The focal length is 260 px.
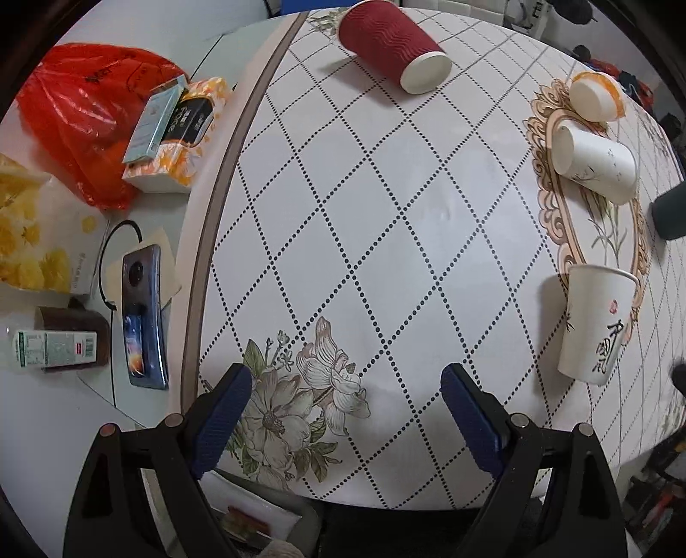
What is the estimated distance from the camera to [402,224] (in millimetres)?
207

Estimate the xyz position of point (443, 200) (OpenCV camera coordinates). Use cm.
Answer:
(8.5, -7.8, 20.4)

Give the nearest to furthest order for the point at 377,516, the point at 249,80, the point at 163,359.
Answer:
1. the point at 377,516
2. the point at 163,359
3. the point at 249,80

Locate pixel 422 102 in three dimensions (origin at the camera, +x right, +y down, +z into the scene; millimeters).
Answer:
(82, -197, 215)

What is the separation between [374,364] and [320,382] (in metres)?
0.05

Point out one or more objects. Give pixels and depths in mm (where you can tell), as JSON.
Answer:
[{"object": "red stamp", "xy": [613, 307]}, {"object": "phone", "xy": [142, 318], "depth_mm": 228}, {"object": "red bag", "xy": [77, 125]}, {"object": "red ribbed cup", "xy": [390, 47]}, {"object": "small orange-banded cup", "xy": [594, 97]}, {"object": "table", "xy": [386, 215], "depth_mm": 210}]

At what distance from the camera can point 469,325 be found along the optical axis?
0.632ft

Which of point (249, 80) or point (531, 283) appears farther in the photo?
point (249, 80)

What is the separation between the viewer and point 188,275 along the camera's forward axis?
0.23m

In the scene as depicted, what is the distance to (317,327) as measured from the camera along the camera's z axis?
0.21 metres

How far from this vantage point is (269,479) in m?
0.20

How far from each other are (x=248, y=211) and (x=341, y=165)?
96 millimetres

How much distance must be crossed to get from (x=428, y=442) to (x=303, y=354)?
0.427 ft

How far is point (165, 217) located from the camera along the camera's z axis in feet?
0.81

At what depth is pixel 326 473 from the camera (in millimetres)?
195

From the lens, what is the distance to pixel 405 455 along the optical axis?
0.19m

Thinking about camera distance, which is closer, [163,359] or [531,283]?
[531,283]

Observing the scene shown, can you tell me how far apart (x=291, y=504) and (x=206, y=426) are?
0.21 meters
